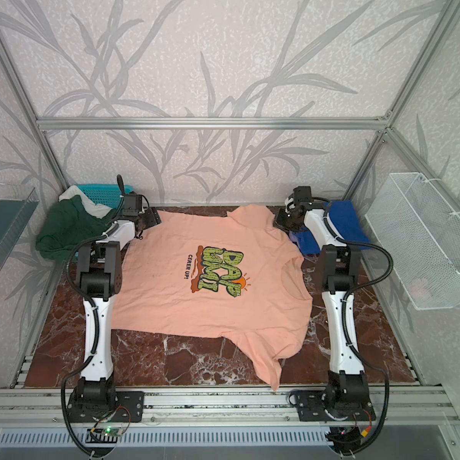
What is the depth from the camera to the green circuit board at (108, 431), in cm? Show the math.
Edge pixels: (94, 431), (122, 431)
Real span ≈ 7.5 cm
Apparent span = 122 - 94 = 28 px
Focal length ≈ 280 px
Distance from the camera = focal length * real span / apparent span = 280 * 7.5 / 28 = 75.0 cm
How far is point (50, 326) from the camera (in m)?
0.902
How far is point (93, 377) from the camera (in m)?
0.655
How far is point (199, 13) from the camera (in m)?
0.753
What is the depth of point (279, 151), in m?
1.086
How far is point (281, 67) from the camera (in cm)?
86.0
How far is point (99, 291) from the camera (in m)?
0.662
